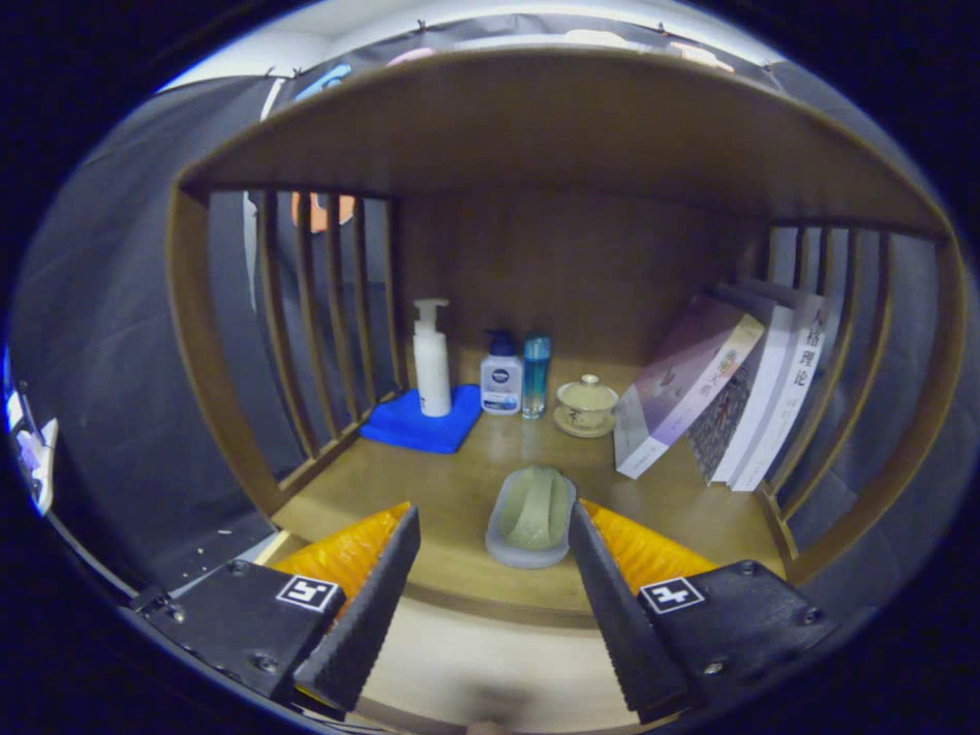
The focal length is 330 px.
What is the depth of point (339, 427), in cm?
38.6
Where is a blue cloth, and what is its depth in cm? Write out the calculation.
Location: (398, 427)
Edges: (361, 428), (477, 417)
Size in pixels = sqrt((477 - 361)**2 + (428 - 417)**2) = 117 px
Actual size ~ 16.3 cm
Distance from the camera = focal length * actual size / size in pixels = 330 * 16.3 / 117 = 46.0 cm
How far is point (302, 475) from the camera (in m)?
0.316
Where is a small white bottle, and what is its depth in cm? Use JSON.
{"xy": [499, 368], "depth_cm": 45.5}
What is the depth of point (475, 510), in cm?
30.8
